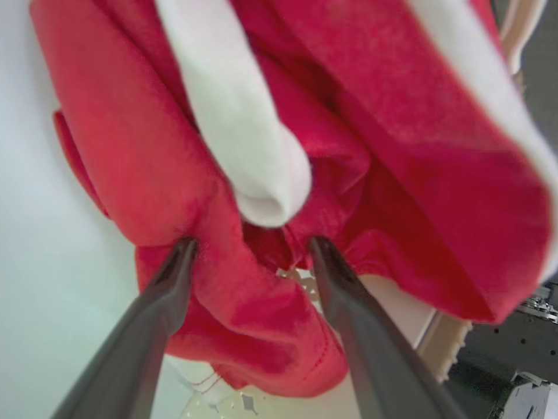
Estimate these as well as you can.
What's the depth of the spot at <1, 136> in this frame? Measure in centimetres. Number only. 10.3
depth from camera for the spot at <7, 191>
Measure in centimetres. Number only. 11.0
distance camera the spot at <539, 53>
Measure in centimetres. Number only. 18.3
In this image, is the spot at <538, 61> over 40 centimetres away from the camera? No
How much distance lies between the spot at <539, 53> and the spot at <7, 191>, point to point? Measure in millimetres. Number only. 301
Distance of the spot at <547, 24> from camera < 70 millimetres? No
